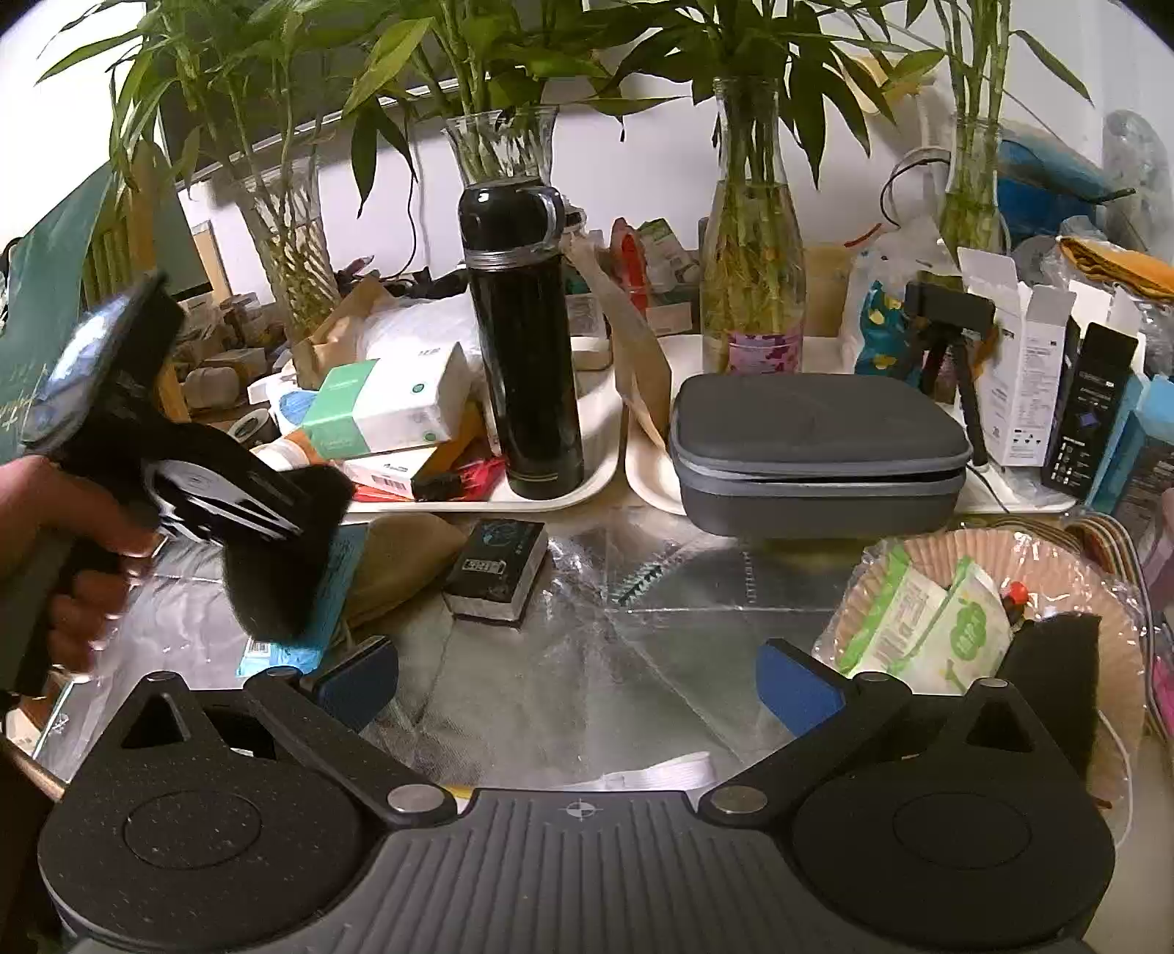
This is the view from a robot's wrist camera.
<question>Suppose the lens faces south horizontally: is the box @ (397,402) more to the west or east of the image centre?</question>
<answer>east</answer>
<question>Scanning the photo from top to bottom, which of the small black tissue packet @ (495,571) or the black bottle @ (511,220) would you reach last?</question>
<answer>the small black tissue packet</answer>
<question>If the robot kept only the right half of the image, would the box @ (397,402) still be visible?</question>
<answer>no</answer>
